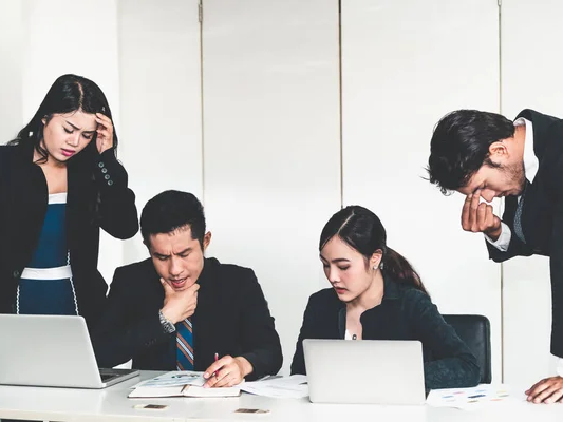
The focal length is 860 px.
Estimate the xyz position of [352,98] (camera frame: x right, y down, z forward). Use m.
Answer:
(0.33, -0.53, 4.03)

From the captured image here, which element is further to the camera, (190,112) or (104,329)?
(190,112)

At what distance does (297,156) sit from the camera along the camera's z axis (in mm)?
4105

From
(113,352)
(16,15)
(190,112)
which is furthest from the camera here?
(190,112)

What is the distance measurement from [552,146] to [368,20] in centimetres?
207

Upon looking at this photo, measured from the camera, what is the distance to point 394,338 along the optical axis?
252 centimetres

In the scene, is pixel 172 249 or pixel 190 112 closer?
pixel 172 249

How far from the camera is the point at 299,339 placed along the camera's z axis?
8.90 ft

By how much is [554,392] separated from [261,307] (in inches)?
40.8

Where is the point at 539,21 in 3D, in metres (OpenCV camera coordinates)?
(1.15, -0.84, 3.79)

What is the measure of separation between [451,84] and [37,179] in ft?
6.52

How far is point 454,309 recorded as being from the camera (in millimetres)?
3907

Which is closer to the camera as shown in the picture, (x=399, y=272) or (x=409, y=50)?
(x=399, y=272)

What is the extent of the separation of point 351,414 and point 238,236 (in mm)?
2245

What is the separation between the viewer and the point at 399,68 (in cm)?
396

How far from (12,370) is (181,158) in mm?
2039

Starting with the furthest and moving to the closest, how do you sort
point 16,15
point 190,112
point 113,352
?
point 190,112 > point 16,15 > point 113,352

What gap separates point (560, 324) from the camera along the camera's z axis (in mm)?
2038

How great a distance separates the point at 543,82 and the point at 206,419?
250 cm

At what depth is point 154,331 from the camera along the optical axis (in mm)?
2541

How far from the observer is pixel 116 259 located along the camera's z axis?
170 inches

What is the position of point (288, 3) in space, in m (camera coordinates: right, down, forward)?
(0.04, -1.00, 4.11)

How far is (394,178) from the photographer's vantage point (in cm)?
398
